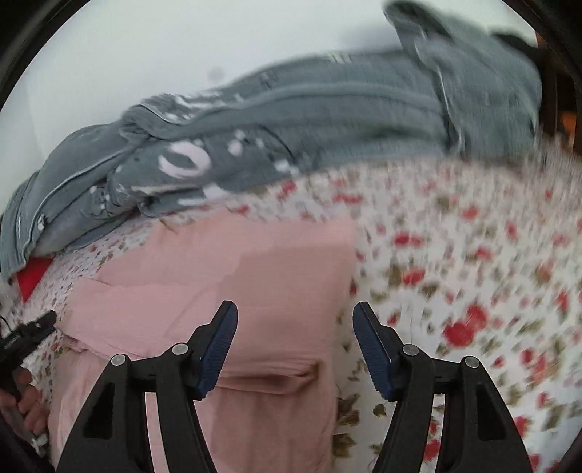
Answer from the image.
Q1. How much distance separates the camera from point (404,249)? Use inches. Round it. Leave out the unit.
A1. 7

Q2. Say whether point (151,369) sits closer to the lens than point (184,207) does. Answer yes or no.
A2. Yes.

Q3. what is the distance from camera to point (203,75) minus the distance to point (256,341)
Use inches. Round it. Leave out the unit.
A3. 13

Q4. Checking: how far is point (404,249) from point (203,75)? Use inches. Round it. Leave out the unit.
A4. 27

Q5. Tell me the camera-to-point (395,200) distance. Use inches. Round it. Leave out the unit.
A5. 10

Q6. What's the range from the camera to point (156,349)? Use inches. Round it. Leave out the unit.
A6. 6

